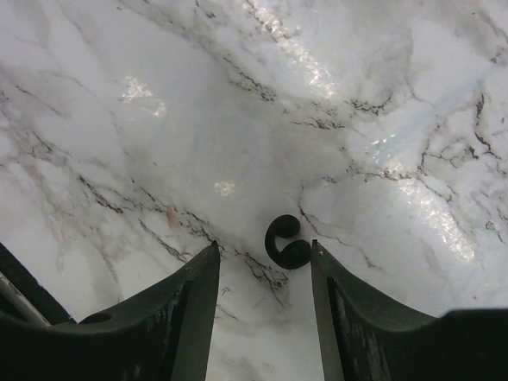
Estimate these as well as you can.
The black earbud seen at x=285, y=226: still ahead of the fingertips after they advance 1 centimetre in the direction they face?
Yes

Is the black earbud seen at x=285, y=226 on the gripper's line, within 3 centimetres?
Yes

